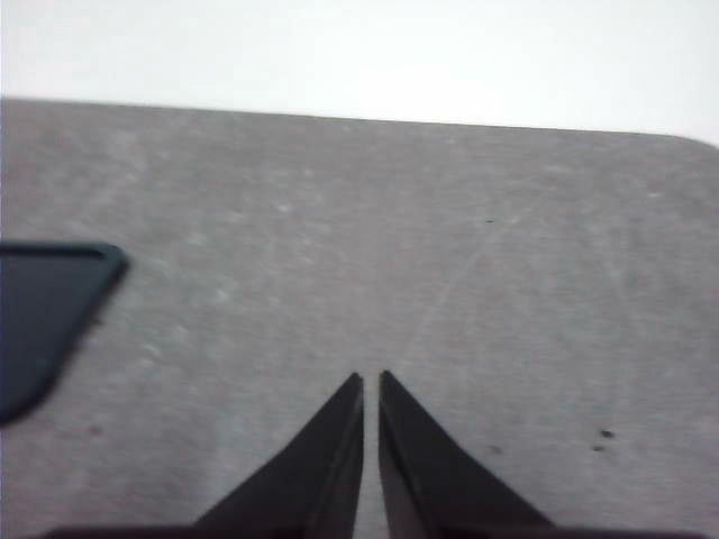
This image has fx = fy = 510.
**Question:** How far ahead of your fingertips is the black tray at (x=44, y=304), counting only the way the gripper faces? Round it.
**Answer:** 19 centimetres

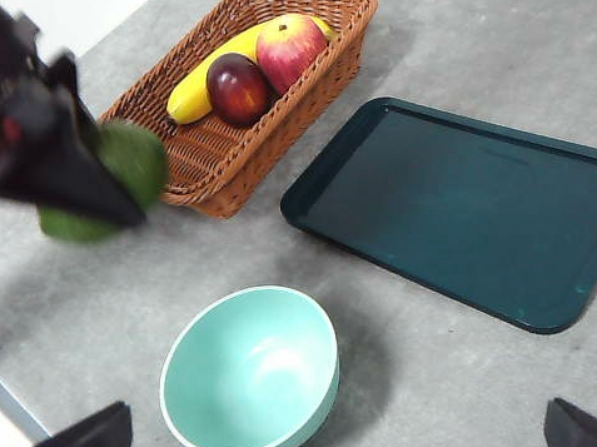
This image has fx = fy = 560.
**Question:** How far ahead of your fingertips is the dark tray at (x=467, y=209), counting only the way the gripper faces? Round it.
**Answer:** 33 centimetres

